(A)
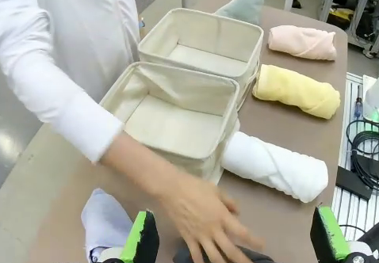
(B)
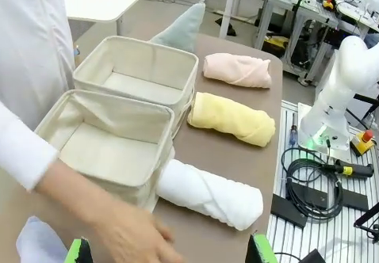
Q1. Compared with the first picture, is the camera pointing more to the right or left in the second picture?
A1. right

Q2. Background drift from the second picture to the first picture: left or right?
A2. right

